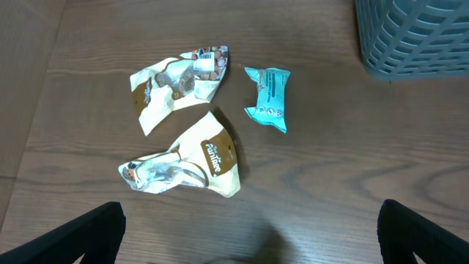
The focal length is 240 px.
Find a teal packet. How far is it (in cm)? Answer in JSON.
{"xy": [267, 113], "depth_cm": 40.4}
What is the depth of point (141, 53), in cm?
54.1
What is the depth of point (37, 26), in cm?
56.5
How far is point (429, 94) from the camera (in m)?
0.404
